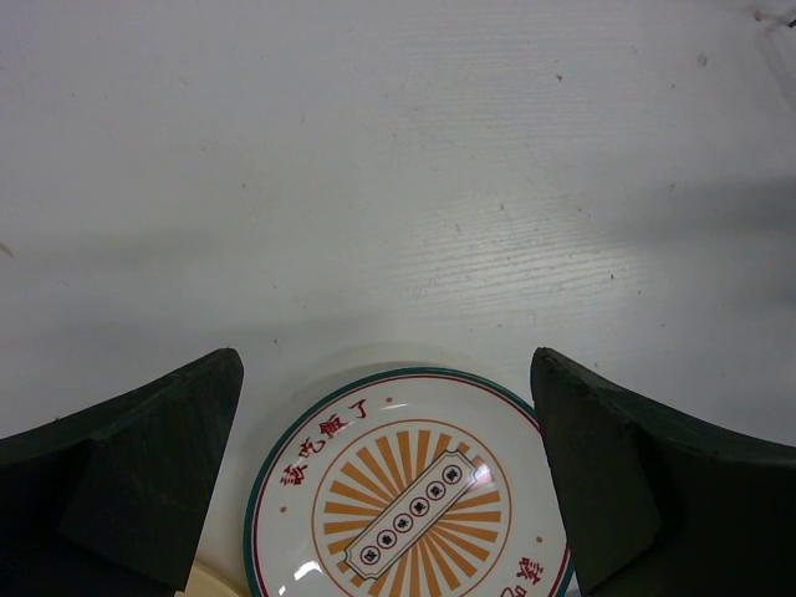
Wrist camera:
Query: How far are the tips of the gripper jaws from the orange sunburst plate at (x=411, y=498) (centimeters)? Digits only.
Result: 17.9
